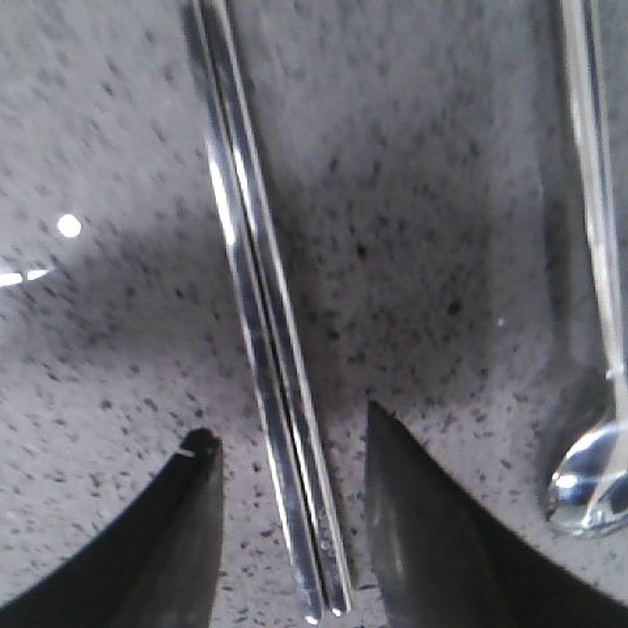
If the hand keeps moving straight where it points, how far until the fingertips are level with the thin spoon handle at (582, 29)? I need it in cm. Reply in plain English.
Answer: Ignoring sideways offset, the thin spoon handle at (582, 29) is ahead of the fingertips along the gripper's pointing direction by 5.4 cm.
how far left-right is the thin spoon handle at (582, 29) relative to the hand
I need it in cm. Reply in plain English.
Answer: The side offset from the fingertips to the thin spoon handle at (582, 29) works out to 6.0 cm to the right.
